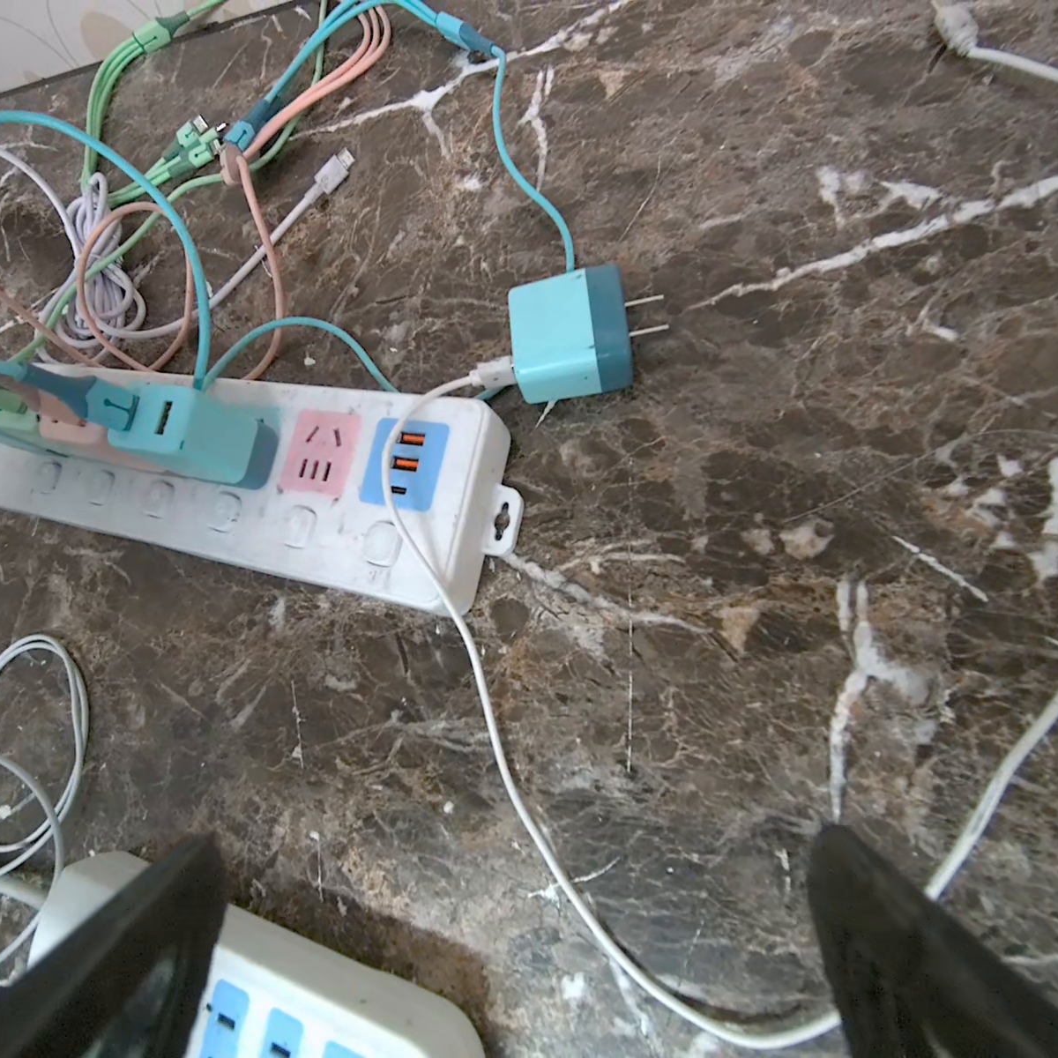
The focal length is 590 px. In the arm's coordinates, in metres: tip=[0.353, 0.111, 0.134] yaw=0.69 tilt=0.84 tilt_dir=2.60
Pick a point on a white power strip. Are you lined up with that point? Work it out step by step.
White power strip: at (301, 523)
Where the gripper would land if lowered straight down: (633, 785)
Offset right in the image ≈ -0.123 m
Offset up in the image ≈ 0.093 m
Image right, in the arm's axes = (cos(yaw), sin(yaw)) = (cos(0.69), sin(0.69)) = (0.771, 0.637)
Image up, in the arm's axes = (-sin(yaw), cos(yaw)) = (-0.637, 0.771)
Move = offset right × image right + offset up × image up = -0.123 × (0.771, 0.637) + 0.093 × (-0.637, 0.771) = (-0.154, -0.007) m
Goal = tip + move = (0.353, 0.111) + (-0.154, -0.007) = (0.199, 0.104) m
Distance to move = √((-0.154)² + (-0.007)²) = 0.154 m
Lined up (within 0.02 m)? 0.154 ≥ 0.02, so no
